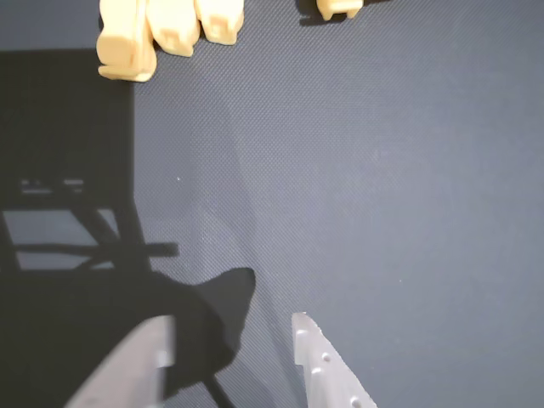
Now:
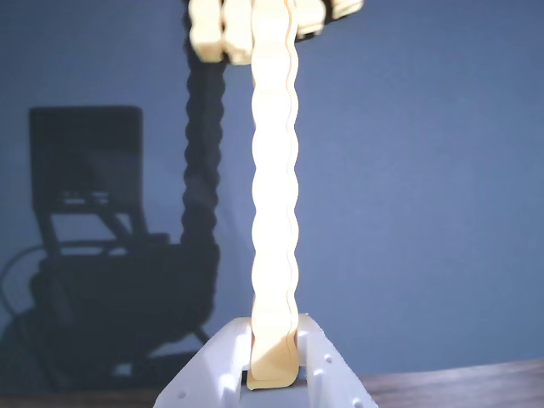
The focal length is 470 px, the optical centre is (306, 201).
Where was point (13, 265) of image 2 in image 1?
out of view
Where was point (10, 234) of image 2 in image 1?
out of view
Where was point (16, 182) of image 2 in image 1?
out of view
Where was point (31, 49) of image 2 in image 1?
out of view
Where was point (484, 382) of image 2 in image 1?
out of view
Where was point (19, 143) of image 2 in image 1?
out of view
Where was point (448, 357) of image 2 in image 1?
out of view
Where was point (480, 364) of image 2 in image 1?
out of view
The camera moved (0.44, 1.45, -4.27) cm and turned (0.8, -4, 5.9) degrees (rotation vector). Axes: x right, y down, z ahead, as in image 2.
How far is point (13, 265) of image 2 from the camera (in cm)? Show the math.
Match in image 1: out of view, so can't triangulate
Depth by eye ≈ 18.8 cm
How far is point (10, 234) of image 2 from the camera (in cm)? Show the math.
Match in image 1: out of view, so can't triangulate
Depth by eye ≈ 18.6 cm
